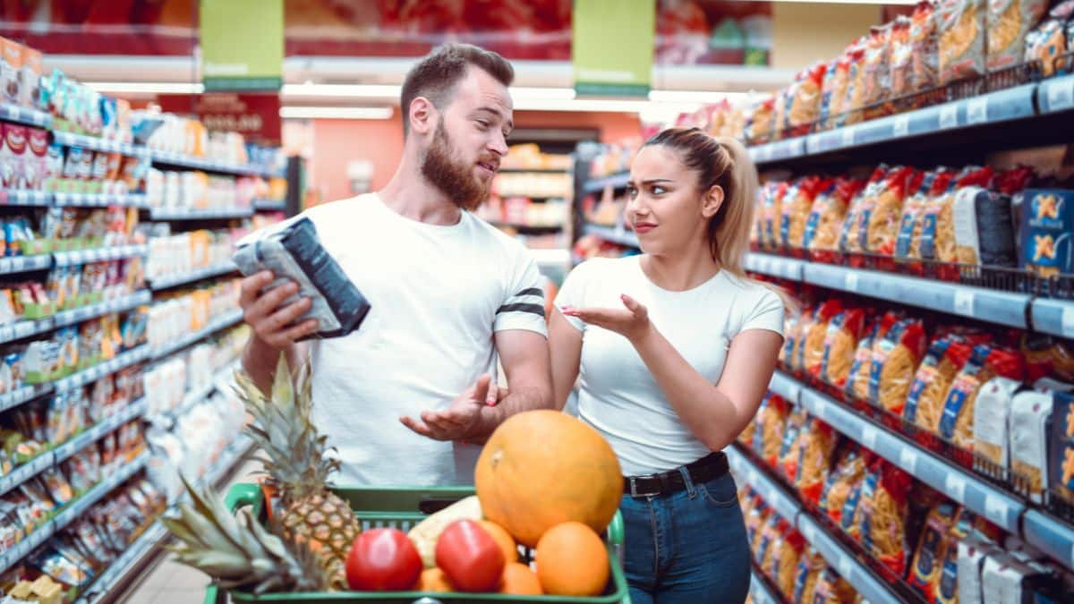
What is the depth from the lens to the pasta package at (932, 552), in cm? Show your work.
Edges: (946, 501), (922, 596)
Real size parallel to the image plane ≈ 27.4 cm
Size in pixels = √((946 - 922)² + (596 - 501)²) = 98 px
Focal length ≈ 950 px
Distance = focal length × real size / size in pixels = 950 × 27.4 / 98 = 265.6 cm
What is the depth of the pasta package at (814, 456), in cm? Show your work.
Edges: (827, 424), (805, 503)
Real size parallel to the image plane ≈ 29.7 cm
Size in pixels = √((827 - 805)² + (503 - 424)²) = 82 px
Distance = focal length × real size / size in pixels = 950 × 29.7 / 82 = 344.1 cm
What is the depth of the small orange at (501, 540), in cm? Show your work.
Edges: (487, 520), (515, 562)
Real size parallel to the image plane ≈ 6.3 cm
Size in pixels = √((515 - 487)² + (562 - 520)²) = 50 px
Distance = focal length × real size / size in pixels = 950 × 6.3 / 50 = 119.7 cm
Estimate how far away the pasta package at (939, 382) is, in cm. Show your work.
Edges: (955, 334), (915, 425)
Real size parallel to the image plane ≈ 27.7 cm
Size in pixels = √((955 - 915)² + (425 - 334)²) = 99 px
Distance = focal length × real size / size in pixels = 950 × 27.7 / 99 = 265.8 cm
